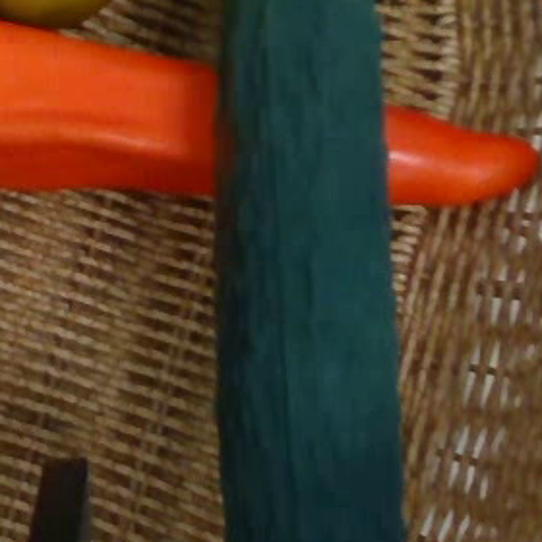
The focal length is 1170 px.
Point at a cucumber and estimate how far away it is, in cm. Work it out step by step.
Location: (304, 271)
Edge pixels: (217, 286), (391, 280)
Span in the image = sqrt((391 - 217)^2 + (286 - 280)^2) = 174 px
True span: about 3.6 cm
Depth = focal length * true span / span in the image = 1170 * 3.6 / 174 = 24.2 cm
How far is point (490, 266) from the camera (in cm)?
30.9
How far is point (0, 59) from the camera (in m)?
0.285
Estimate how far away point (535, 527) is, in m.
0.261
